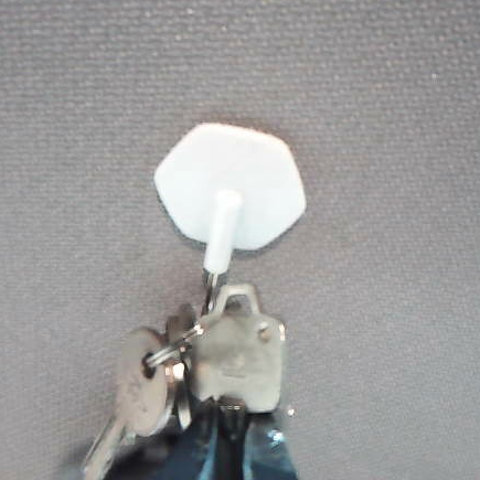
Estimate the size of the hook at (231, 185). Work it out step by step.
Physical size: about 3.2 cm
Edges: (193, 128), (269, 242)
Apparent size = sqrt((269 - 193)^2 + (242 - 128)^2) = 137 px
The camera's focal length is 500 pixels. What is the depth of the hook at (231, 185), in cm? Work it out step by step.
Distance from the camera = focal length * physical size / apparent size = 500 * 3.2 / 137 = 11.7 cm
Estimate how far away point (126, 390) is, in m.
0.113
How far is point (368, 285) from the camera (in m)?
0.129
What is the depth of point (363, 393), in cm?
15.2
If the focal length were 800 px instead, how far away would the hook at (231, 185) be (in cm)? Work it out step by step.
Distance from the camera = focal length * physical size / apparent size = 800 * 3.2 / 137 = 18.7 cm
